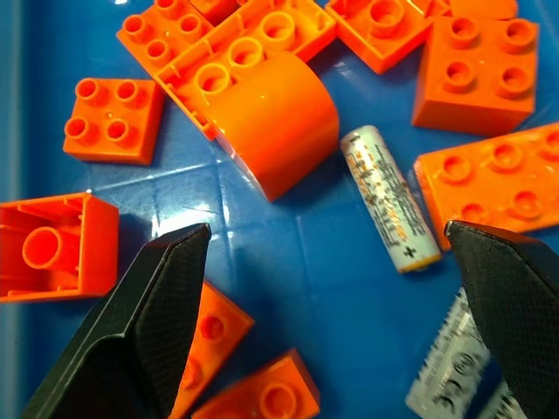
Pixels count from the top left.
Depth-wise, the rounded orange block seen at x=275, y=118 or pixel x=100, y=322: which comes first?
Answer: The closer one is pixel x=100, y=322.
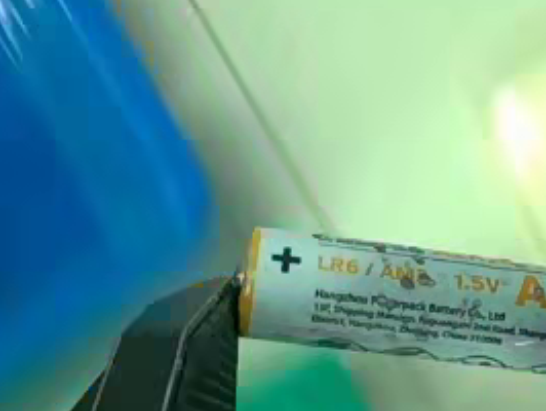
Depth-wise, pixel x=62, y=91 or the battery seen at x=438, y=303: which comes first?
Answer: The closer one is the battery seen at x=438, y=303.
